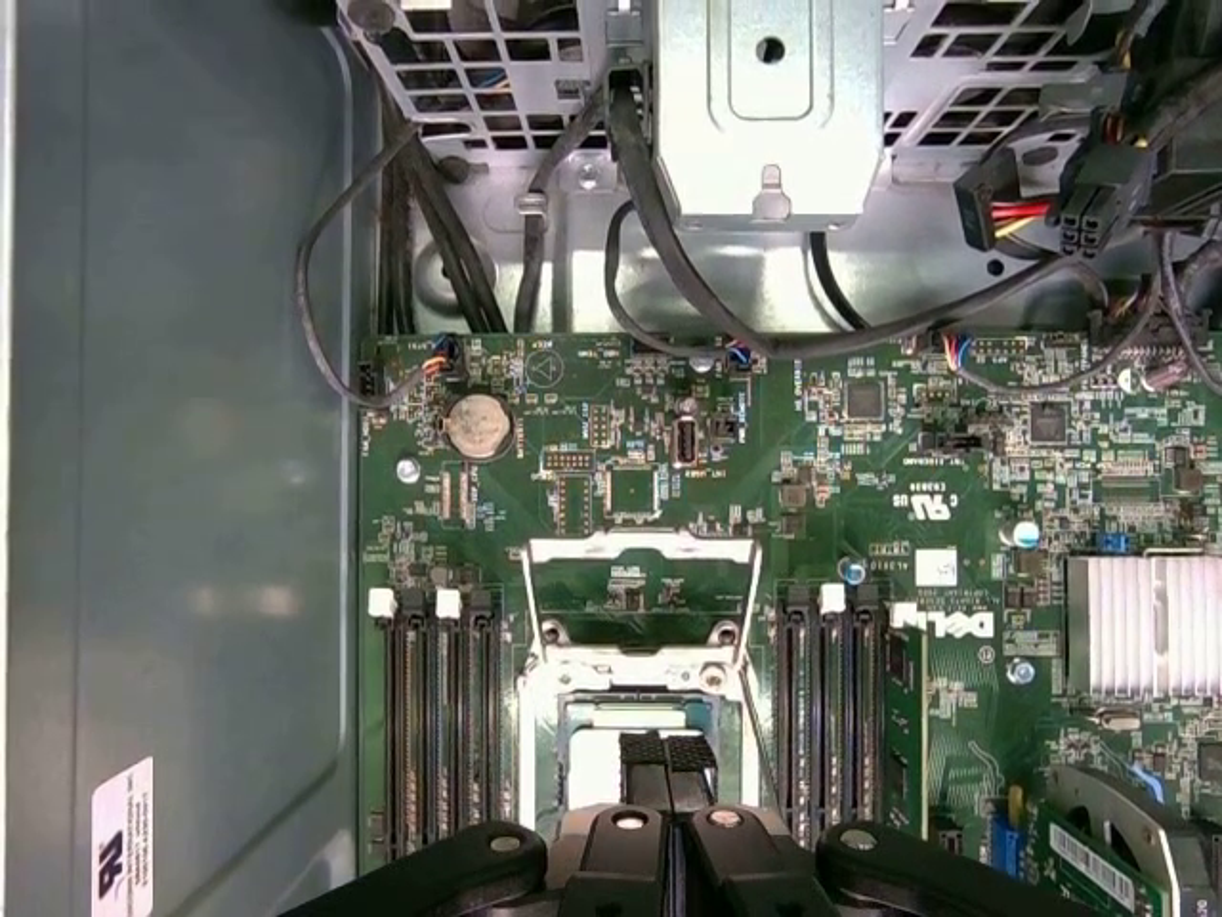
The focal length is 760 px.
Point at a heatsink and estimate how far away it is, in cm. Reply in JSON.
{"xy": [1142, 612], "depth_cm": 22.4}
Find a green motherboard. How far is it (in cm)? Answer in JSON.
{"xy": [909, 507], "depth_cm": 23.9}
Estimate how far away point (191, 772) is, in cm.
15.7
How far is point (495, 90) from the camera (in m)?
0.213
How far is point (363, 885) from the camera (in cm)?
9.2
